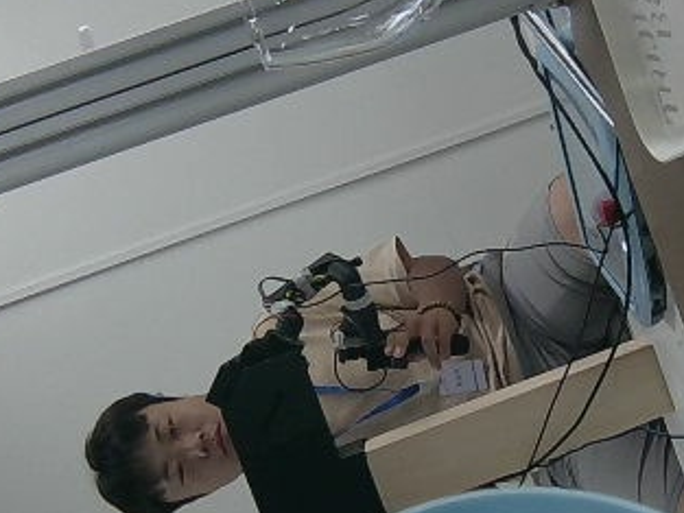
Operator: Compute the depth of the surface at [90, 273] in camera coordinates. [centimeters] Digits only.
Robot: 268
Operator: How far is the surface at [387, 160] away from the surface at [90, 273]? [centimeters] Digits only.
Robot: 81
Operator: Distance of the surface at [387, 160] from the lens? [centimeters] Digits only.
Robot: 264
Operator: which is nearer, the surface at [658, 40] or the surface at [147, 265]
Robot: surface at [658, 40]
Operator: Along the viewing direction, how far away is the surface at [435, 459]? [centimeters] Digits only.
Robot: 129
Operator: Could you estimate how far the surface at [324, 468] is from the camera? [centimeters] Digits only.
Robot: 129
